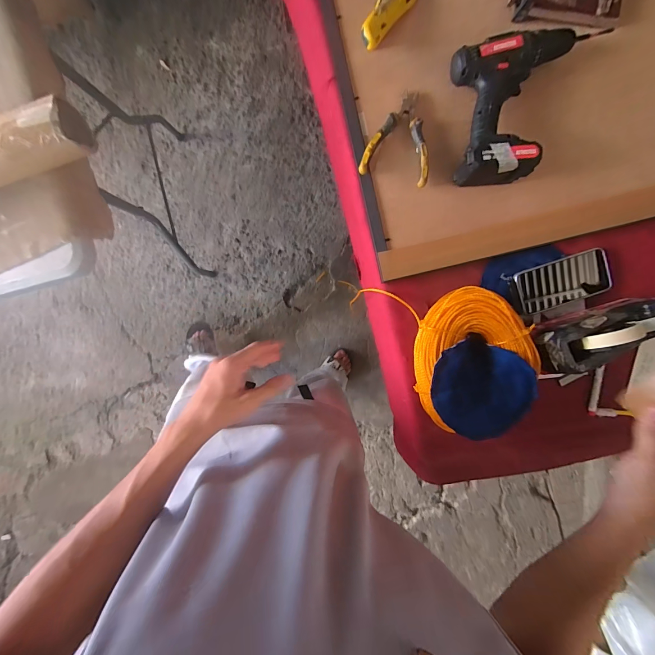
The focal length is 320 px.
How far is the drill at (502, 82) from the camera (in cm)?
49.0
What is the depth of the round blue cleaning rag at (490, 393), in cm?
47.6
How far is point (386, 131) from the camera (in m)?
0.504
